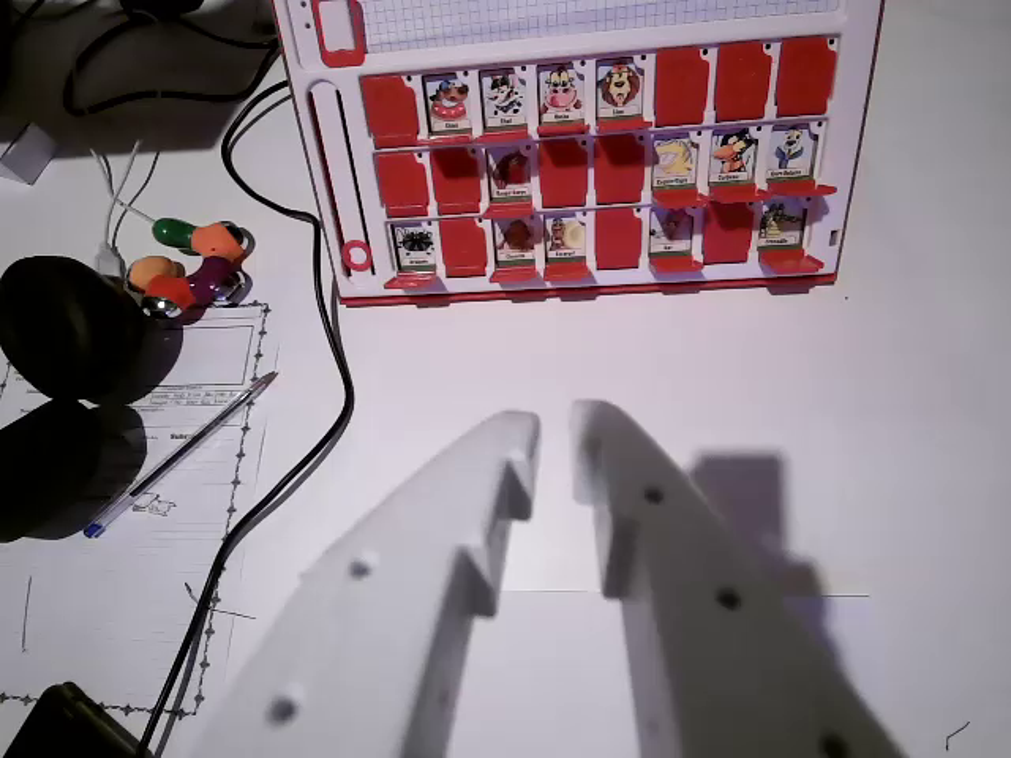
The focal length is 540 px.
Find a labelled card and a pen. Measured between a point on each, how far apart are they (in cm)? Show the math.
Labelled card: pixel (447, 95), depth ≈ 29.8 cm
Pen: pixel (247, 395), depth ≈ 34.8 cm
Difference across the image ≈ 21.3 cm
Depth difference = 34.8 − 29.8 = 5.0 cm
Total distance = √(difference across the image² + depth difference²) = √(21.3² + 5.0²) = 21.9 cm
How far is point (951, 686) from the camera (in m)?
0.259
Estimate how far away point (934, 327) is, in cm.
31.9
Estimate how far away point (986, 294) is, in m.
0.322
